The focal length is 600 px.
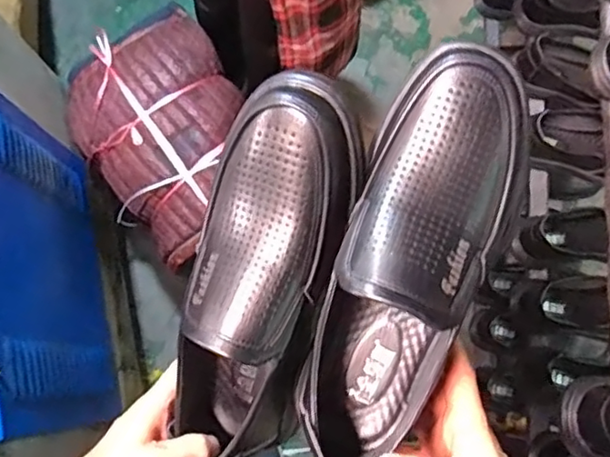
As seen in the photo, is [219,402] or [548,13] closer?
[219,402]

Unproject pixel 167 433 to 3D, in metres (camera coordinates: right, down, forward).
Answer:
(-0.094, 0.141, 0.414)

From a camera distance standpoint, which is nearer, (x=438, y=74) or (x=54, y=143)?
(x=438, y=74)

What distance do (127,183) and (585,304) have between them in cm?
81.2

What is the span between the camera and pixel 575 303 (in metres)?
0.938

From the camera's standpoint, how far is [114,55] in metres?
1.140

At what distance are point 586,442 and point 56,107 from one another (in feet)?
3.406

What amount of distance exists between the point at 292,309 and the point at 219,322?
0.045 metres

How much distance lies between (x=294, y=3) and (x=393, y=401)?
622mm

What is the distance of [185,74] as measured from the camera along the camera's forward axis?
112.5 centimetres

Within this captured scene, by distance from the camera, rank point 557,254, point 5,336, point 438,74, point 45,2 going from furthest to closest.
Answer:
point 45,2
point 557,254
point 5,336
point 438,74

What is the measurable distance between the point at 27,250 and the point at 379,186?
0.643m

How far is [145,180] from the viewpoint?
43.60 inches

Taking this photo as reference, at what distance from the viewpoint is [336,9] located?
89.8cm

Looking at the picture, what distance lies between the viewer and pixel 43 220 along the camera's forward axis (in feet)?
2.973

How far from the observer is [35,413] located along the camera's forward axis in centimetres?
75.5

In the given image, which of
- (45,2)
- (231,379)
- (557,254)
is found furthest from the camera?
(45,2)

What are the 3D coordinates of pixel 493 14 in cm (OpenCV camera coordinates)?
(45.9, -52.1, 143.9)

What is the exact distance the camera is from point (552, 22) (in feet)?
3.328

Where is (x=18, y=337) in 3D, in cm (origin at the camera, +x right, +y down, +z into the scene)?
(-35.4, 13.6, 75.9)

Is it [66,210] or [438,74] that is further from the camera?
[66,210]

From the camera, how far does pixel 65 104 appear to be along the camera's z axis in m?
1.185

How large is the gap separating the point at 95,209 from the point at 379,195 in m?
1.083
